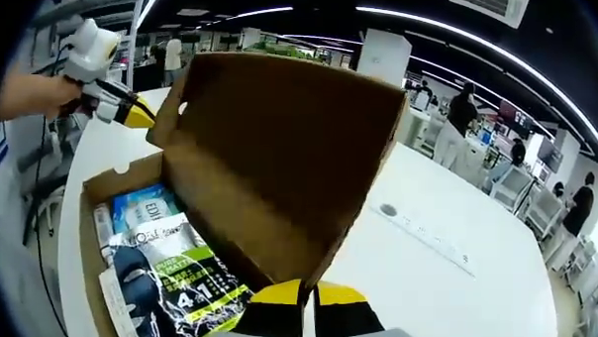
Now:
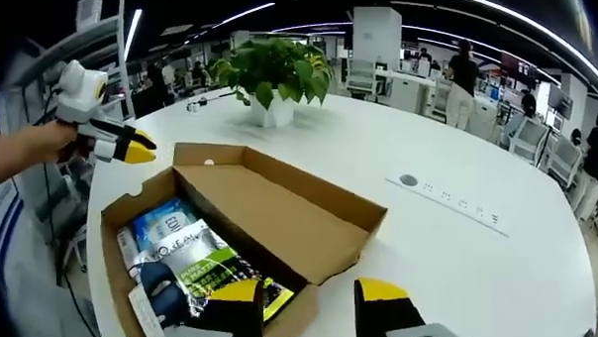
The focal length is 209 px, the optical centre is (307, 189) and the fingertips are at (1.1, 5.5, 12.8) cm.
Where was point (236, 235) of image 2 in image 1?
[216, 236]
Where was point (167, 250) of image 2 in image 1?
[145, 237]
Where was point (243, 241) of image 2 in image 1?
[222, 243]
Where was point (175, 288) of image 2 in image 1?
[149, 279]
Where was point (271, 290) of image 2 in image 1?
[245, 297]
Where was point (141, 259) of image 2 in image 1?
[116, 241]
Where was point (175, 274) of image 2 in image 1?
[150, 263]
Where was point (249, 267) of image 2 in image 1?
[226, 270]
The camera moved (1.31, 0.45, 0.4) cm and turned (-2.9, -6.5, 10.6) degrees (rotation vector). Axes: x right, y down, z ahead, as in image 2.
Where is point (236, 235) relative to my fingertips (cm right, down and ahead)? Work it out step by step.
Match in image 1: (216, 236)
Lens distortion: too large to triangulate
Estimated depth ~ 19.9 cm
Right of the camera ~ -7.3 cm
Down from the camera ~ 4.6 cm
Offset = (right, down, depth) - fingertips = (-7.3, 4.6, 19.9) - (1.1, 5.5, 12.8) = (-8.4, -0.9, 7.1) cm
Between the fingers? no
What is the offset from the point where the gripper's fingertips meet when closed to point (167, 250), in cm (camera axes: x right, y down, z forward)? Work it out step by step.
Match in image 1: (145, 237)
Lens distortion: too large to triangulate
Estimated depth ~ 19.4 cm
Right of the camera ~ -16.1 cm
Down from the camera ~ 7.0 cm
Offset = (right, down, depth) - fingertips = (-16.1, 7.0, 19.4) - (1.1, 5.5, 12.8) = (-17.2, 1.5, 6.6) cm
Between the fingers? no
